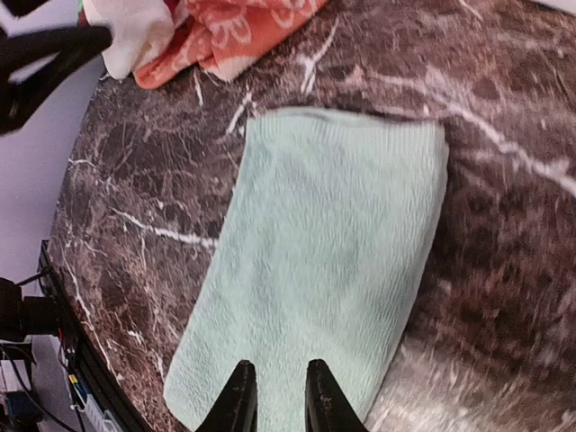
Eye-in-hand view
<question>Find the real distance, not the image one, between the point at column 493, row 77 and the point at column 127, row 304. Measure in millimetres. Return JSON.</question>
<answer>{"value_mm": 367}</answer>
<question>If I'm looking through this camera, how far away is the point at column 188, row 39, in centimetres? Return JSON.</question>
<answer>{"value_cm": 25.3}</answer>
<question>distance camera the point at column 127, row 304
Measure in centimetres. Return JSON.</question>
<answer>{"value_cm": 29.1}</answer>
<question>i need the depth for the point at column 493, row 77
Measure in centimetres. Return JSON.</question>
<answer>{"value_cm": 13.5}</answer>
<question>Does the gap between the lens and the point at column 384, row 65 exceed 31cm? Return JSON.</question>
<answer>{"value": false}</answer>
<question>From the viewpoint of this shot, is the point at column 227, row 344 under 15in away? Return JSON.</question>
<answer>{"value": true}</answer>
